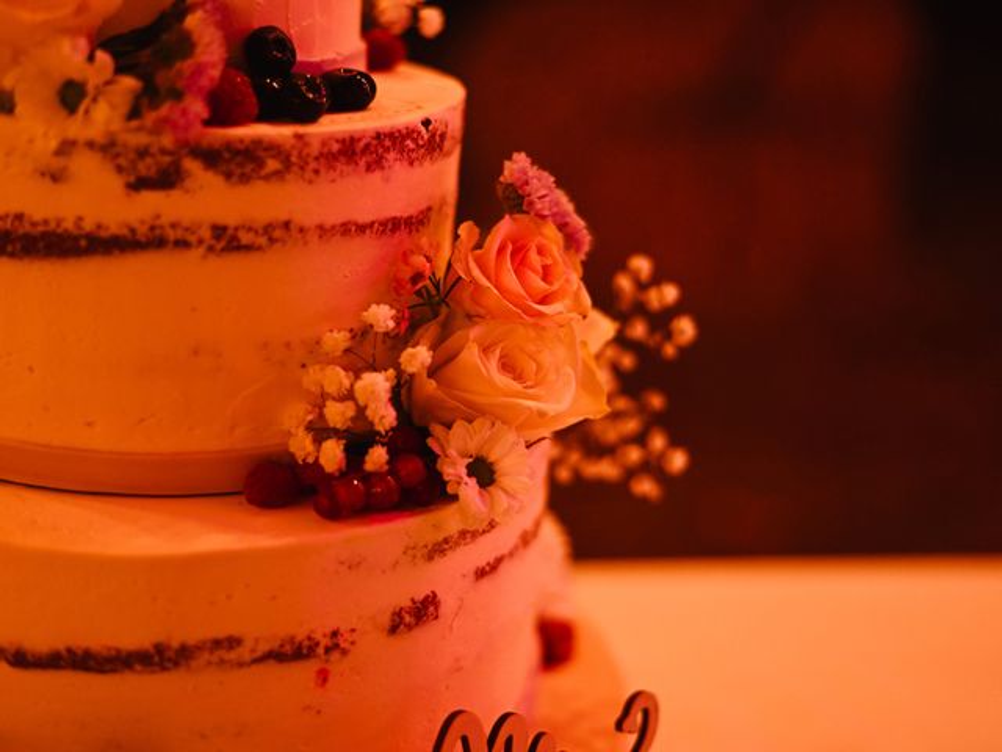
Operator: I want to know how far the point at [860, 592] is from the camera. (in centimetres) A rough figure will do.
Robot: 78 centimetres.
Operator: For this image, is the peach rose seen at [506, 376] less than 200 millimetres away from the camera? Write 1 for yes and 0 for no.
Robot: 0
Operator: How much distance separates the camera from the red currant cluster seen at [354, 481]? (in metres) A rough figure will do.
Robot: 0.51 metres.
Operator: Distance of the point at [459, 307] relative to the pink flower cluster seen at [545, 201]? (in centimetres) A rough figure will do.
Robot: 4 centimetres.
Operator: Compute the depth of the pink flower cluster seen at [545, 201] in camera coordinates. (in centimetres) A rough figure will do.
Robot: 53 centimetres.
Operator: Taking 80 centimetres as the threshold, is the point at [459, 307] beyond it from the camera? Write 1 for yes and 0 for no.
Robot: 0
